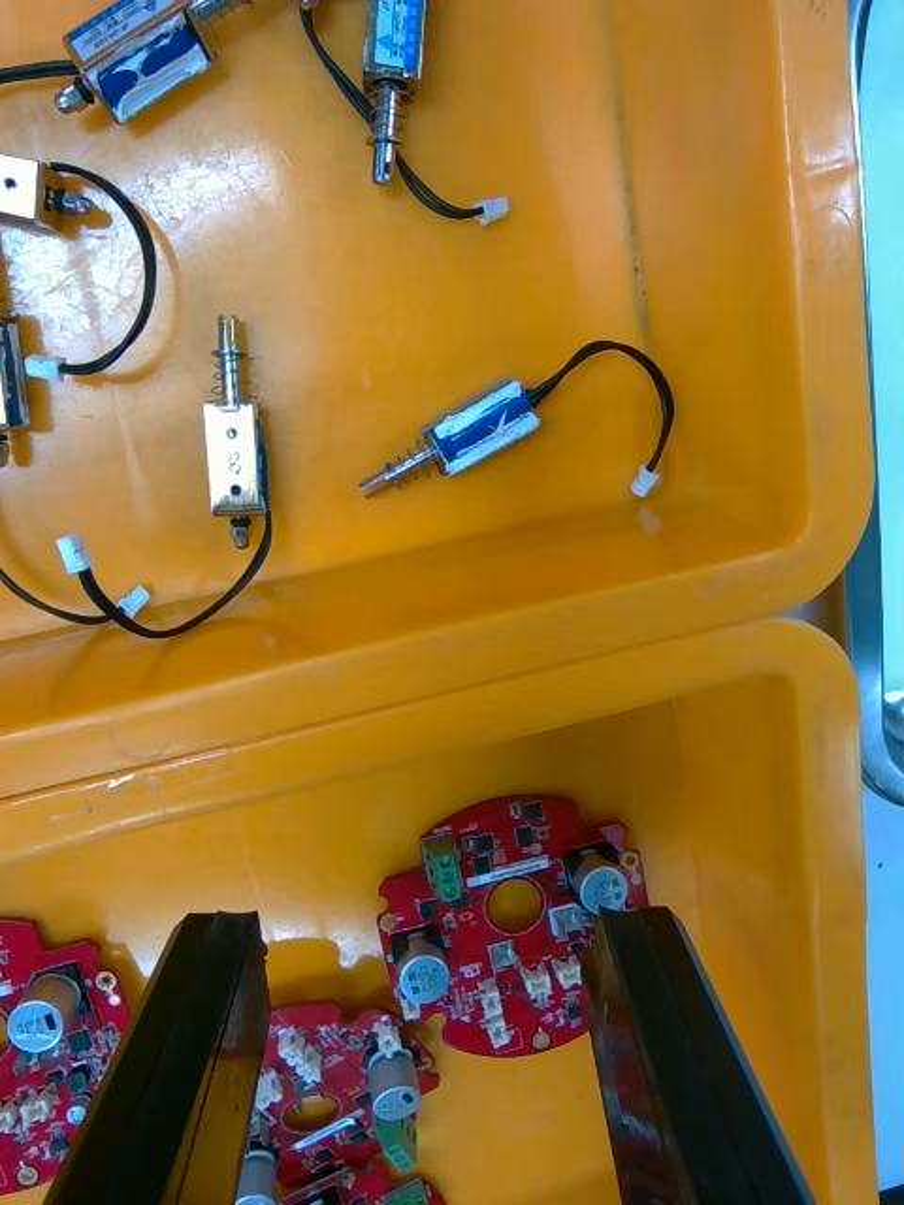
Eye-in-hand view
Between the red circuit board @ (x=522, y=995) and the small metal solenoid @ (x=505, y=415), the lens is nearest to the small metal solenoid.
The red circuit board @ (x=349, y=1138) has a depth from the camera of 26.3 centimeters.
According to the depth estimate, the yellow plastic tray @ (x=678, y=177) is 18.5 centimeters from the camera.
